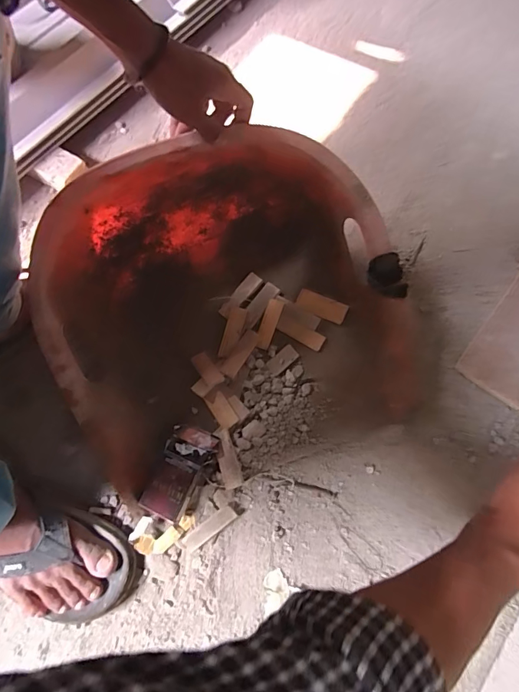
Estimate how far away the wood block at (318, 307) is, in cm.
55.1
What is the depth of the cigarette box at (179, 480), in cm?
48.9
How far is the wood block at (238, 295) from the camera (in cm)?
56.8
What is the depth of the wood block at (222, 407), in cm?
52.2
